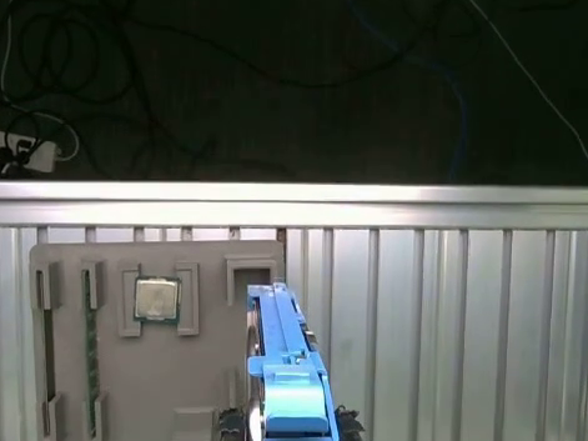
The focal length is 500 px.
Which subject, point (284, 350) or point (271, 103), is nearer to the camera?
point (284, 350)

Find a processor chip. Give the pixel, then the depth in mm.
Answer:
(157, 300), 384 mm

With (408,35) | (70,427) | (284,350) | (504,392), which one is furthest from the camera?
(408,35)

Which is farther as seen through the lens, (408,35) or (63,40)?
(408,35)

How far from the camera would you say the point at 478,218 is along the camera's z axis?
0.44 metres

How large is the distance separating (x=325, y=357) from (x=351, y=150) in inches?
34.69

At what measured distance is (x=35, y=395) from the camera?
391 mm

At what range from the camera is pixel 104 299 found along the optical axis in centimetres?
38.5

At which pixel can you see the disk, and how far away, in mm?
[279,321], 194 mm

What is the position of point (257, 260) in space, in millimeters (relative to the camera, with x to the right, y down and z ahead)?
(-29, 31, 384)

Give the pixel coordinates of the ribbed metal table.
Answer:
(486, 351)

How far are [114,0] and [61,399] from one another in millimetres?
1046

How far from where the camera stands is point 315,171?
4.056ft

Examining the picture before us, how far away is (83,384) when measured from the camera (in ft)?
1.27

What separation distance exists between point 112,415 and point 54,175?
2.993 feet

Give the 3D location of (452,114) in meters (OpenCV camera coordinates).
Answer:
(0.396, -0.265, 1.282)

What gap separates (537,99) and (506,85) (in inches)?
3.60

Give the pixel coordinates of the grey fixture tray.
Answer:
(199, 376)

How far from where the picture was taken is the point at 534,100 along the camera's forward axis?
51.67 inches

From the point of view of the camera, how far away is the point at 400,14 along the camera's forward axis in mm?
1249

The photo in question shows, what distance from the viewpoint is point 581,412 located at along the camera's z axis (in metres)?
0.46
